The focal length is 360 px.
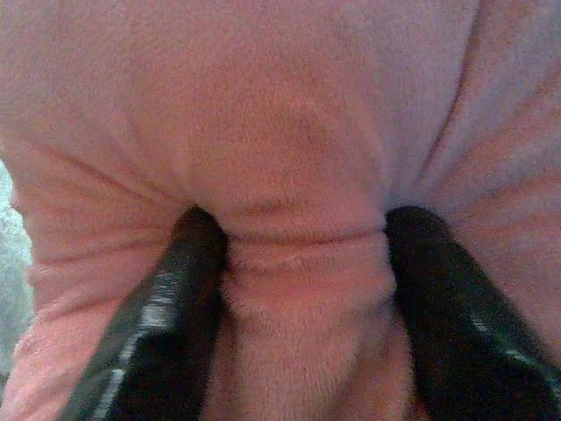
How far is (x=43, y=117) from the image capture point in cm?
8.2

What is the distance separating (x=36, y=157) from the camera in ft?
0.298

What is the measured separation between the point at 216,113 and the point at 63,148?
48 mm

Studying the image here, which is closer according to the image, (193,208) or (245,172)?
(245,172)

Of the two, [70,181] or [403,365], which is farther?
[70,181]

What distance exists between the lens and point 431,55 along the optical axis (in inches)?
2.69

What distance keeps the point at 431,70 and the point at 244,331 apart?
0.211 feet

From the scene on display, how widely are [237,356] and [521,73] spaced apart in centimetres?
8.4

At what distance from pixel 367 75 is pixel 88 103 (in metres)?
0.059

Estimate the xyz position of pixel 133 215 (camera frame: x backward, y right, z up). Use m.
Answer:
(-0.098, -0.041, -0.001)

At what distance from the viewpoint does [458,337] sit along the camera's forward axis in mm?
61

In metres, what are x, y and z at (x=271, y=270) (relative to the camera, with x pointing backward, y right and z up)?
(-0.073, -0.003, -0.012)

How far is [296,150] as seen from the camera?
66 mm

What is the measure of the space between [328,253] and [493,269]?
0.149 ft

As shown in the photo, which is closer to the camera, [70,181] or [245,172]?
[245,172]

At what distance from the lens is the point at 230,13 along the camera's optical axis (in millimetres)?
62

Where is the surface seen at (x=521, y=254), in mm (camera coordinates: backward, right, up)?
(-84, 56, -10)

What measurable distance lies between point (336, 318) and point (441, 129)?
0.155 ft

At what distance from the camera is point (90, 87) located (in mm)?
74

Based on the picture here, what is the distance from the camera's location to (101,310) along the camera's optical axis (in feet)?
0.323

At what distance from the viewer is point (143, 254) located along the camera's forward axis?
0.326 feet
